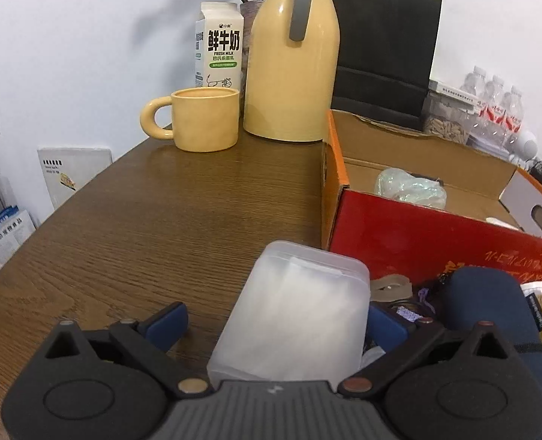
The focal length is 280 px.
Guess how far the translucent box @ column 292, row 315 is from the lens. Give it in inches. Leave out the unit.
4.5

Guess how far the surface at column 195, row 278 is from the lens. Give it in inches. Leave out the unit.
7.2

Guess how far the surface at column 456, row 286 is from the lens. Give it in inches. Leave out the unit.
5.5

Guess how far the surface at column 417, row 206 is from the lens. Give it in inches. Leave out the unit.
5.7

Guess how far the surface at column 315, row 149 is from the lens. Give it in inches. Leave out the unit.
15.7

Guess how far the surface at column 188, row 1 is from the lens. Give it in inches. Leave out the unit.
19.8

